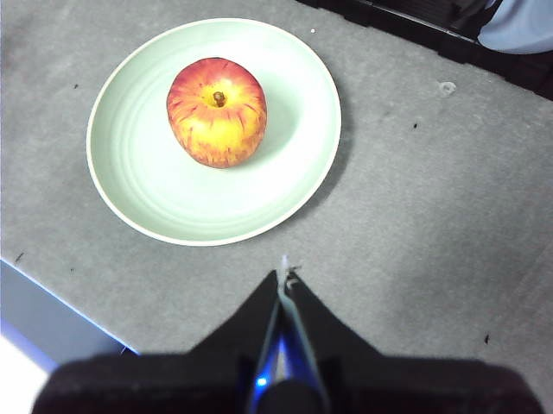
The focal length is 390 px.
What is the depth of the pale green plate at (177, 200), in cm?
30.0
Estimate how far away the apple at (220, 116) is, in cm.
26.0
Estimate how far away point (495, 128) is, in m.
0.312
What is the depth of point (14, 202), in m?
0.319
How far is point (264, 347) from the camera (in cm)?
8.8
